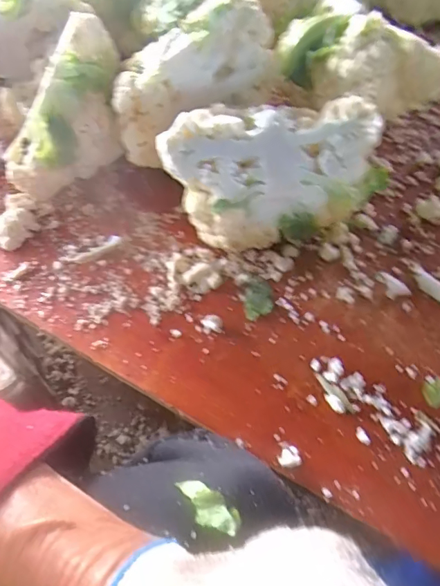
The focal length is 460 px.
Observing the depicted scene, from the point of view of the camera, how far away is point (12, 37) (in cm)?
48.5

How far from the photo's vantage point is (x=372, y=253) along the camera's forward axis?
41.2 centimetres

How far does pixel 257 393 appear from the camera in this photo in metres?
0.344

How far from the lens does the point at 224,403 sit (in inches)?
13.37

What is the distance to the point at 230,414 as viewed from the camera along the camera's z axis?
336 mm

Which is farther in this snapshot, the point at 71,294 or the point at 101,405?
the point at 101,405

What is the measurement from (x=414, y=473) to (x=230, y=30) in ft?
1.291

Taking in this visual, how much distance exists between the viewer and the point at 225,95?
17.34 inches

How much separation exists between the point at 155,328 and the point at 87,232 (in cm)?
13.0

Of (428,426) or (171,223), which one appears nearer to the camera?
(428,426)

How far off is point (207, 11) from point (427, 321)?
340 mm

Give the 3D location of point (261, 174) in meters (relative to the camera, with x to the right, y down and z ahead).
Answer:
(0.032, -0.092, 0.356)

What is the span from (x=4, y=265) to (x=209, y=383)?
223 mm

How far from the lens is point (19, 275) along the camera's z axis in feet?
1.357

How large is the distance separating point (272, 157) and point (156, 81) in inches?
5.18

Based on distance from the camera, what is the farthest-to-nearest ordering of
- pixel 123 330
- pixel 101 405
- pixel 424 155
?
pixel 101 405, pixel 424 155, pixel 123 330

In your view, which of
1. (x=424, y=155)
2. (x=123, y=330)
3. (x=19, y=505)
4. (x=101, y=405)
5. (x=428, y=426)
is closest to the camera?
(x=19, y=505)

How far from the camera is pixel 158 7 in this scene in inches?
17.80

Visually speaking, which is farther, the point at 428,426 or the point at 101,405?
the point at 101,405

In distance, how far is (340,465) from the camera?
313 mm

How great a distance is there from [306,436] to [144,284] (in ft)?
0.606

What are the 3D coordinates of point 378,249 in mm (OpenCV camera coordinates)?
(143, -40, 415)

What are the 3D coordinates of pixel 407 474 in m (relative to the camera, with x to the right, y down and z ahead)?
(0.125, 0.121, 0.307)
